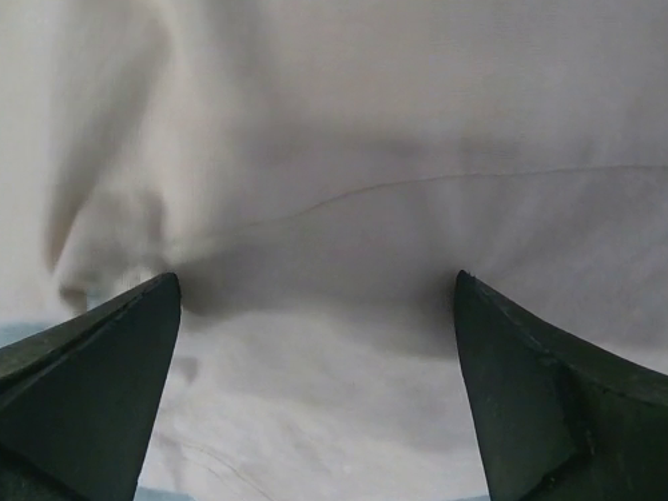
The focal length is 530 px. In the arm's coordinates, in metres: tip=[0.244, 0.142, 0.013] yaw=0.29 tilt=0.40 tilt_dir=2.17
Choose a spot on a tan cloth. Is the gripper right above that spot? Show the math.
Tan cloth: at (311, 108)
Spot straight below the gripper: (316, 278)
Error right in the image ~ -0.001 m
Error up in the image ~ 0.050 m
Image right, in the arm's axes = (cos(yaw), sin(yaw)) = (cos(0.29), sin(0.29)) = (0.958, 0.286)
Image up, in the arm's axes = (-sin(yaw), cos(yaw)) = (-0.286, 0.958)
Move = error right * image right + error up * image up = -0.001 * (0.958, 0.286) + 0.050 * (-0.286, 0.958) = (-0.015, 0.048) m
Target = tip + move = (0.244, 0.142) + (-0.015, 0.048) = (0.229, 0.190) m
Length of the move = sqrt((-0.015)**2 + 0.048**2) = 0.050 m
Lined up (within 0.02 m)? 0.050 >= 0.02, so no
